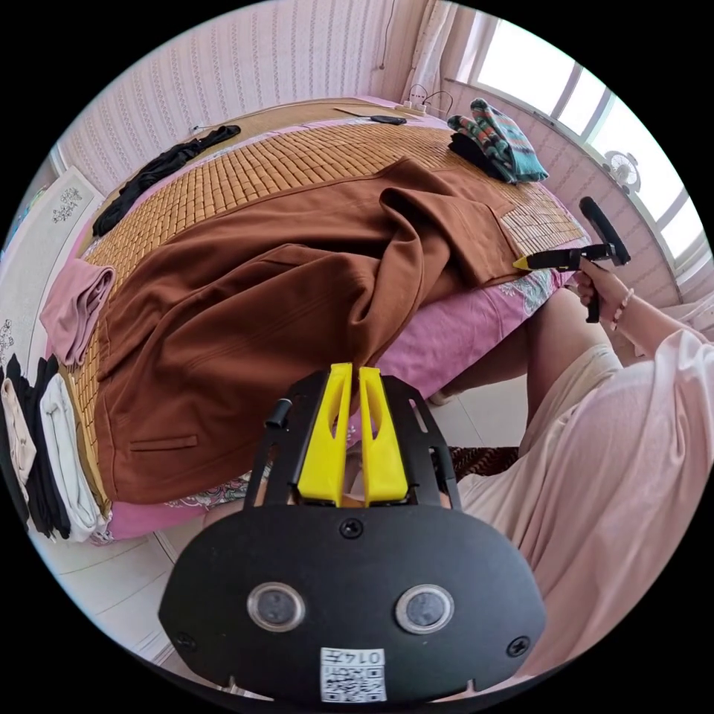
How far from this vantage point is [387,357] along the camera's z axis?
21.3 centimetres

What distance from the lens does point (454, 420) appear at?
646 mm

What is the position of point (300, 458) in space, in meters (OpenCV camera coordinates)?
(-0.021, 0.034, 0.069)

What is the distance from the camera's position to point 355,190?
10.90 inches

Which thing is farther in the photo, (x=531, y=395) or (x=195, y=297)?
(x=531, y=395)

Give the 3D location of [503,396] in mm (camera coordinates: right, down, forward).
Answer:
(557, 123, 689)

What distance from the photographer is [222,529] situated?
0.132 ft

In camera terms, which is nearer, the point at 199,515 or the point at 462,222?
the point at 199,515

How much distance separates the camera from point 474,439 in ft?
2.076

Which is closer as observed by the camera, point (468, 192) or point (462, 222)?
point (462, 222)

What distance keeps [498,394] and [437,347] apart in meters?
0.658

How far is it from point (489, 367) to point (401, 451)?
48.7 centimetres

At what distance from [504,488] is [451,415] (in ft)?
1.721

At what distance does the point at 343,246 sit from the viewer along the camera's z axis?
229 mm

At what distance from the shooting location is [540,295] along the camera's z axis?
0.282 metres

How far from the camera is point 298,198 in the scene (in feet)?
0.868

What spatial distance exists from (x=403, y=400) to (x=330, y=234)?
0.220m

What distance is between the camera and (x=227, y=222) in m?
0.231

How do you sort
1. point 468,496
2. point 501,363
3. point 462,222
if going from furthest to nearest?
point 501,363 > point 462,222 > point 468,496

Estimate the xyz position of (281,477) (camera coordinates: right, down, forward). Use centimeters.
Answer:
(-2.6, 3.8, 6.2)

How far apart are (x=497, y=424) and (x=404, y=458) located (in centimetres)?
79.1

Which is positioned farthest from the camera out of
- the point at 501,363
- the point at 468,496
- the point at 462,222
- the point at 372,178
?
the point at 501,363

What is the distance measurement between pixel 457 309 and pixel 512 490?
0.689 feet
